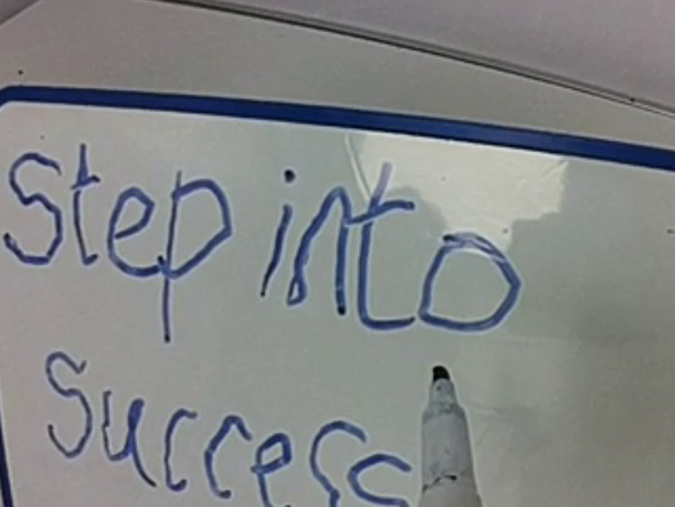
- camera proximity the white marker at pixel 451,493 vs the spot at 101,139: the white marker at pixel 451,493
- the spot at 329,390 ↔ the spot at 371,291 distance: 4 centimeters
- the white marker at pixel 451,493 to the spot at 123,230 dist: 17 centimeters
